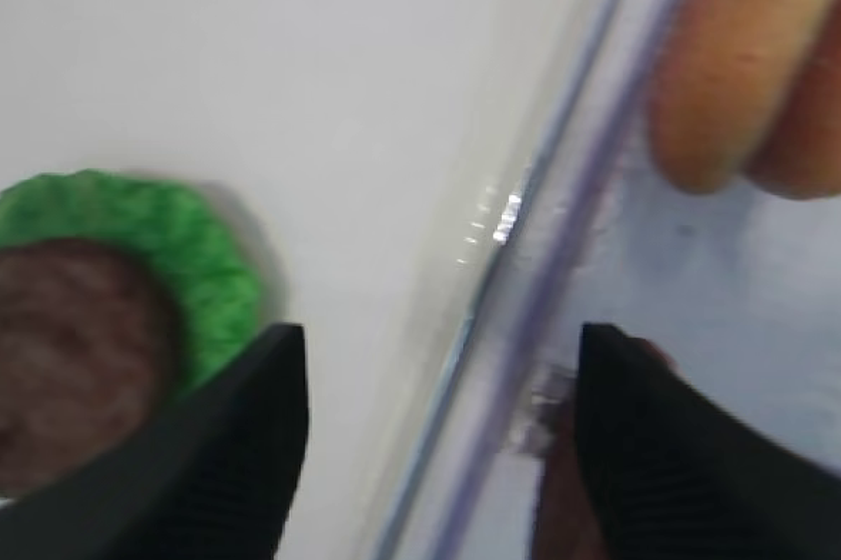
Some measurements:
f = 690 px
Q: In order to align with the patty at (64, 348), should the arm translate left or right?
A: left
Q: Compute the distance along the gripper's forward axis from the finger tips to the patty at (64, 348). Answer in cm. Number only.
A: 9.9
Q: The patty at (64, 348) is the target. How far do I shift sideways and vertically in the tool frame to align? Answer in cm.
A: left 12.6 and down 5.6
